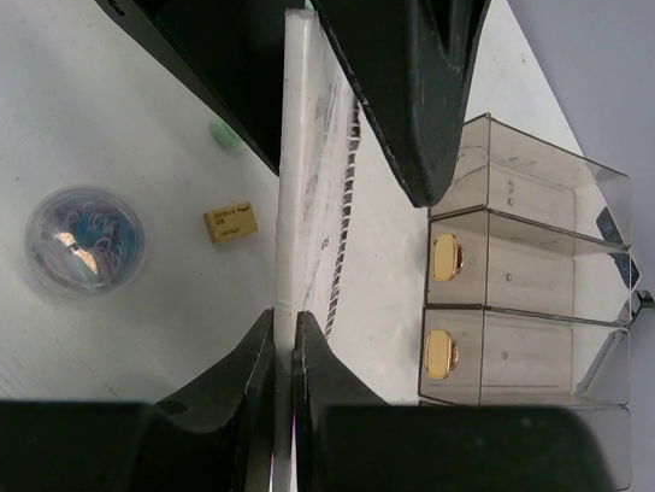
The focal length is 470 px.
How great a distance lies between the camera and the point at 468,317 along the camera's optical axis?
0.374m

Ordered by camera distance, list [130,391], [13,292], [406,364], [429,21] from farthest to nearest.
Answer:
[406,364], [130,391], [13,292], [429,21]

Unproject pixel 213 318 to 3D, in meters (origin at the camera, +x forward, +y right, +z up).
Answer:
(0.322, -0.079, -0.050)

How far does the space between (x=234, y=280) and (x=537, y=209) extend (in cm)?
35.1

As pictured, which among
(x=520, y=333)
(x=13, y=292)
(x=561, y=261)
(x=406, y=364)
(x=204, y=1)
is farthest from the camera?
(x=561, y=261)

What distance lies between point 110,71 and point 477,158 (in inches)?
11.13

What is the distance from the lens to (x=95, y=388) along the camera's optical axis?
27.8 cm

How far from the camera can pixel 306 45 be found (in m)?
0.102

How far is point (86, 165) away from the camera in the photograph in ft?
0.954

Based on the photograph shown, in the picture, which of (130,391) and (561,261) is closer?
(130,391)

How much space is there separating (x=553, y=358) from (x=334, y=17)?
1.676 feet

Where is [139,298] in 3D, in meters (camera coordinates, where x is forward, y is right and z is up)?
(0.298, -0.122, -0.034)

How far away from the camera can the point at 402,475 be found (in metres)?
0.030

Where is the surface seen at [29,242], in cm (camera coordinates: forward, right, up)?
(23.1, -15.0, 0.2)

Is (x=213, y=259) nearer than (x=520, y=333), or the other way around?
(x=213, y=259)

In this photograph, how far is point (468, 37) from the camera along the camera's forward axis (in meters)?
0.114

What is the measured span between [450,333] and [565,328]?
21.2cm

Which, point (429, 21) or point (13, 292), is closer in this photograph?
point (429, 21)

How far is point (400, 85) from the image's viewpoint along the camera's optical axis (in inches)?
3.63

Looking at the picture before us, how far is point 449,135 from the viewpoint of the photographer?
11.8 centimetres

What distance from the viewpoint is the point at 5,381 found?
0.255 m

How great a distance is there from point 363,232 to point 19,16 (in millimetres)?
275

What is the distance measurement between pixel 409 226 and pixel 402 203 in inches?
0.83
